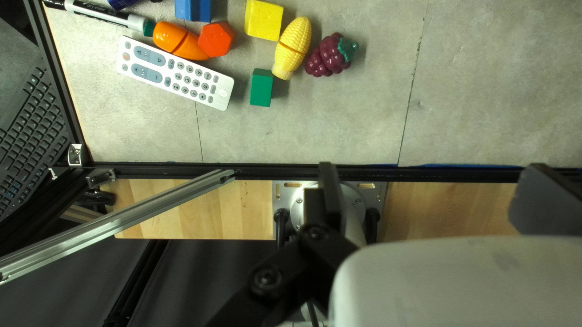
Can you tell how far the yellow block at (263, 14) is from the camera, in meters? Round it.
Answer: 0.38 m
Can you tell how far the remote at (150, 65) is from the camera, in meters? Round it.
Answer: 0.42 m
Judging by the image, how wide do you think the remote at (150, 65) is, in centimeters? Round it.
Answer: 5 cm
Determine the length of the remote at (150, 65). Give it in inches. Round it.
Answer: 6 in
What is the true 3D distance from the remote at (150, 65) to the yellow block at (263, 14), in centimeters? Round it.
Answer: 16 cm
